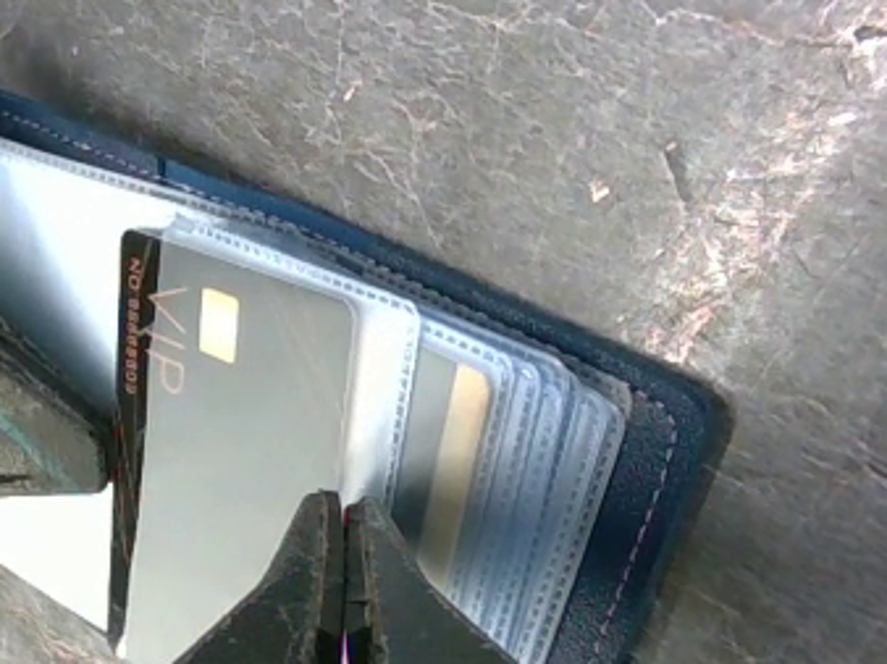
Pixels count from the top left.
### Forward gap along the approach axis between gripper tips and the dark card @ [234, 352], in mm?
29 mm

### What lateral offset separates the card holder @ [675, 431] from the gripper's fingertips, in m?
right 0.041 m

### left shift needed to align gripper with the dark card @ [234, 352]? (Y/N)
Y

